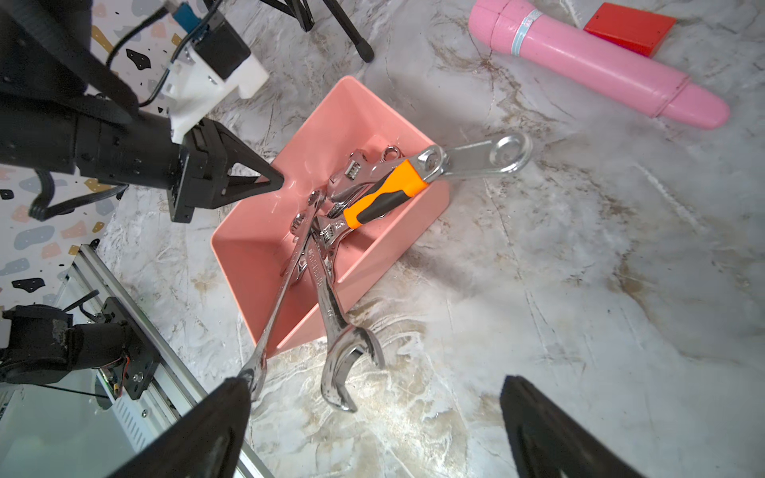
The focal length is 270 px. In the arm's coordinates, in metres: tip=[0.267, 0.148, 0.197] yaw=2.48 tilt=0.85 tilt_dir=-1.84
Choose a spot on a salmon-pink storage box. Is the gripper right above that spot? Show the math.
Salmon-pink storage box: at (352, 122)
Going straight down, the gripper lands at: (455, 352)
Gap right in the image: about -0.093 m
Gap up in the image: about 0.237 m
Image right, in the arm's axes = (cos(yaw), sin(yaw)) = (cos(2.48), sin(2.48)) = (-0.789, 0.614)
Image up, in the arm's axes = (-sin(yaw), cos(yaw)) = (-0.614, -0.789)
Move = gap right * image right + gap up * image up = -0.093 * (-0.789, 0.614) + 0.237 * (-0.614, -0.789) = (-0.072, -0.244) m
Goal = tip + move = (0.267, 0.148) + (-0.072, -0.244) = (0.195, -0.096) m
Length of the move = sqrt((-0.072)^2 + (-0.244)^2) = 0.254 m
Lined up (within 0.02 m)? 0.254 >= 0.02, so no
